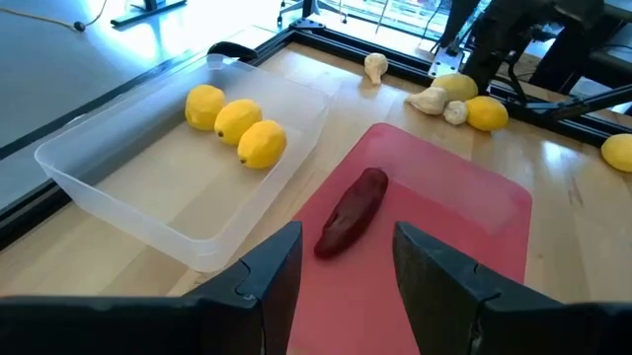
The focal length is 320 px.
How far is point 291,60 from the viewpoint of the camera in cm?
58.8

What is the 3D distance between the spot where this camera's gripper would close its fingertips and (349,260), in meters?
0.22

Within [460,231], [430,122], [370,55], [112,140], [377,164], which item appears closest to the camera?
[112,140]

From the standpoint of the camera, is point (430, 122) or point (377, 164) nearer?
point (377, 164)

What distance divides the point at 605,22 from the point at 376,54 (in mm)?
528

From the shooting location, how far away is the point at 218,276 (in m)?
0.07

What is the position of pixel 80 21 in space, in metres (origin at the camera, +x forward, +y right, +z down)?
(2.258, -1.702, -1.136)

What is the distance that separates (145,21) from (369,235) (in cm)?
279.8

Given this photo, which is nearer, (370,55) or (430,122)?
(430,122)

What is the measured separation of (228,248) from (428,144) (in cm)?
24.0

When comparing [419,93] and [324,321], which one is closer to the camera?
[324,321]

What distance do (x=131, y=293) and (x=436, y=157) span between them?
0.33m

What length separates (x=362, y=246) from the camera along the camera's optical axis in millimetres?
333

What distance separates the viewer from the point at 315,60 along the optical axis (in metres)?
0.60

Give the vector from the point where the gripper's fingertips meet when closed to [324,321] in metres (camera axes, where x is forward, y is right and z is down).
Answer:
(0.165, -0.005, 0.103)

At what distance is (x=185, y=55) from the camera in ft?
7.17

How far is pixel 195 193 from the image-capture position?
347 millimetres

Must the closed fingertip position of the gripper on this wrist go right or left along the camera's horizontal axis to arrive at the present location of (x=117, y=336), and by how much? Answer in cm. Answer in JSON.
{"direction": "left", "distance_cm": 3.3}

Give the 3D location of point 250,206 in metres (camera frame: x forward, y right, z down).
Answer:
(0.302, -0.065, 0.025)

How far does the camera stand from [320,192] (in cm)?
30.3

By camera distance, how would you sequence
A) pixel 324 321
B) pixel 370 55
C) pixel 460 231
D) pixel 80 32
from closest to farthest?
pixel 324 321 → pixel 460 231 → pixel 370 55 → pixel 80 32

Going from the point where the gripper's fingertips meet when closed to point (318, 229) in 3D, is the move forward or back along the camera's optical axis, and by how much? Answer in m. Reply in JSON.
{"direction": "forward", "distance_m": 0.216}

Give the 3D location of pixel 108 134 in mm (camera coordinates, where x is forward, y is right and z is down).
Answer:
(331, -220, -48)

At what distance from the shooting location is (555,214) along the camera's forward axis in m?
0.41

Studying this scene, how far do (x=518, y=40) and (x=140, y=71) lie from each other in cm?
210.1

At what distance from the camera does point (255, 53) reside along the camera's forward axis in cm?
52.9

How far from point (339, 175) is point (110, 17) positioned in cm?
281.7
